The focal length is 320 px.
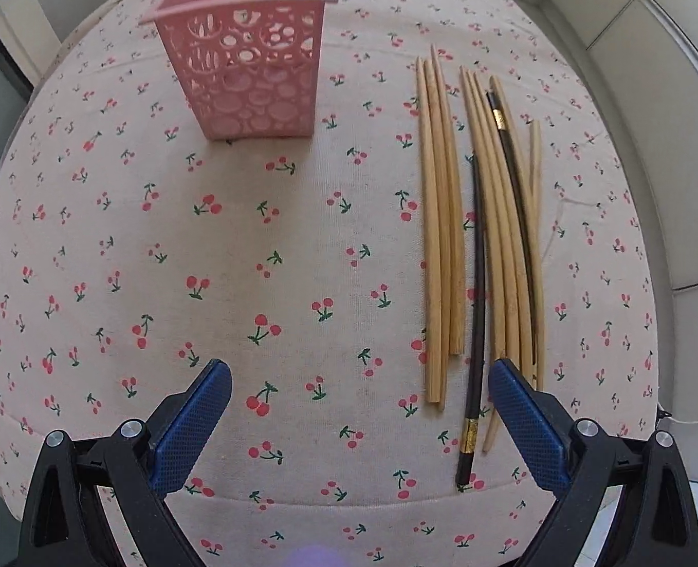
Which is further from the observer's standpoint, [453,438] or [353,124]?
[353,124]

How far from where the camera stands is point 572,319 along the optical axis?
17.2cm

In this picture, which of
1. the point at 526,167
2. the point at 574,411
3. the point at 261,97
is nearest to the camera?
the point at 261,97

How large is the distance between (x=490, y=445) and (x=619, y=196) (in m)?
0.24

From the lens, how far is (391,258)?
0.542ft

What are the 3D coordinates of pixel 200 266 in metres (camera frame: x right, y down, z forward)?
(-0.078, -0.009, 0.152)

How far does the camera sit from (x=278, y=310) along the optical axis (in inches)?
6.05

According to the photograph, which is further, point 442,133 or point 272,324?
point 442,133

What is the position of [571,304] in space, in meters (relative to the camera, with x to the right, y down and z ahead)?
(0.148, 0.015, 0.174)

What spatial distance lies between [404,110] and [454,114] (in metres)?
0.04

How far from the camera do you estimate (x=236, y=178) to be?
0.16m

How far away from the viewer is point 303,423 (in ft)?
0.48

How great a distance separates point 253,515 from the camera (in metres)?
0.13

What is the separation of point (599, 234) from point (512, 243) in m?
0.10

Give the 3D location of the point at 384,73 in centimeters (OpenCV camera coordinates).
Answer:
(2.4, -15.0, 18.9)

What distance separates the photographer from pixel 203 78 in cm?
11.4

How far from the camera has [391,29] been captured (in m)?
0.20

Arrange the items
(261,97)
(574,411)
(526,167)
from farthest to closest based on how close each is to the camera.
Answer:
(526,167) > (574,411) > (261,97)

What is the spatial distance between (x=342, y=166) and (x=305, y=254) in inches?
2.21

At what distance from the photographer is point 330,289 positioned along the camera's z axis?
0.520 feet

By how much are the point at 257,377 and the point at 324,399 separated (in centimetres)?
3.4

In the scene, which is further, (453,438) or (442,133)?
(442,133)

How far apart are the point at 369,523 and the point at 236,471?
7.7 cm
